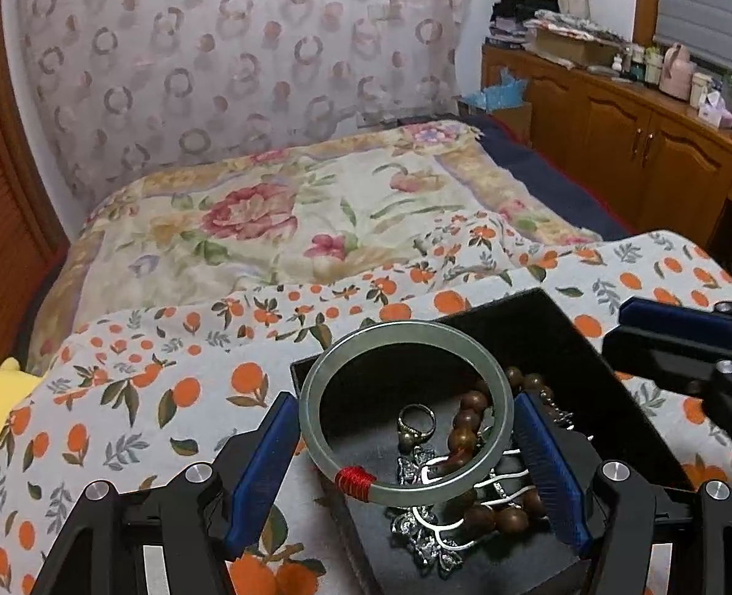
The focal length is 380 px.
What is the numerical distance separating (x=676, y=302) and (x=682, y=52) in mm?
1520

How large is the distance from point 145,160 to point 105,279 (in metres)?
1.236

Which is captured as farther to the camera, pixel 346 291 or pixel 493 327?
pixel 346 291

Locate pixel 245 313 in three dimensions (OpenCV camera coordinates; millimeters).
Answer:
(-194, 26, 588)

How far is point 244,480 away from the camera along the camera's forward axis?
7.7 cm

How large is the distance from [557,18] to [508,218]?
4.054ft

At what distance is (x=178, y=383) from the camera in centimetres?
22.1

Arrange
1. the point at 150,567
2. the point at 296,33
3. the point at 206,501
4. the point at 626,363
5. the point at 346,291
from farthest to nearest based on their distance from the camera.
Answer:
1. the point at 296,33
2. the point at 346,291
3. the point at 150,567
4. the point at 626,363
5. the point at 206,501

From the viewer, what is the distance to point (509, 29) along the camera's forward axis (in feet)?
5.041

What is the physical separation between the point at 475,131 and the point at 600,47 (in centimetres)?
78.6

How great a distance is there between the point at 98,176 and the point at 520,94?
217.3 cm

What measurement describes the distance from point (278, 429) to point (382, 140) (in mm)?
1214

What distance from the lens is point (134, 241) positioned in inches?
32.79

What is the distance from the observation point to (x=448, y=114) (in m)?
1.865

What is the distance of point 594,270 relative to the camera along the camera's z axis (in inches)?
10.44

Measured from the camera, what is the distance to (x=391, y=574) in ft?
0.438

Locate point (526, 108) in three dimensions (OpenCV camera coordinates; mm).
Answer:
(739, -908, 1521)

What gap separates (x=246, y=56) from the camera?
1470 millimetres

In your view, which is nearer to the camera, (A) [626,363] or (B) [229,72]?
(A) [626,363]

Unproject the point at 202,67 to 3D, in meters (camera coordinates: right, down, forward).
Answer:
(-0.803, -1.071, 1.429)

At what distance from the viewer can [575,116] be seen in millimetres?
1320

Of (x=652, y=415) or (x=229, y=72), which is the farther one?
(x=229, y=72)

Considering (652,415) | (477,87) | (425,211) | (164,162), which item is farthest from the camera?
(477,87)
